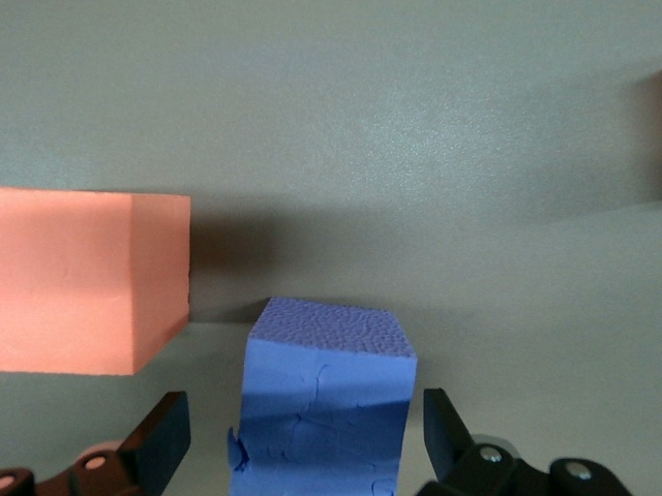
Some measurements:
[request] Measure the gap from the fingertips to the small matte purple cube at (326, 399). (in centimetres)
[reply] Distance is 3.2 cm.
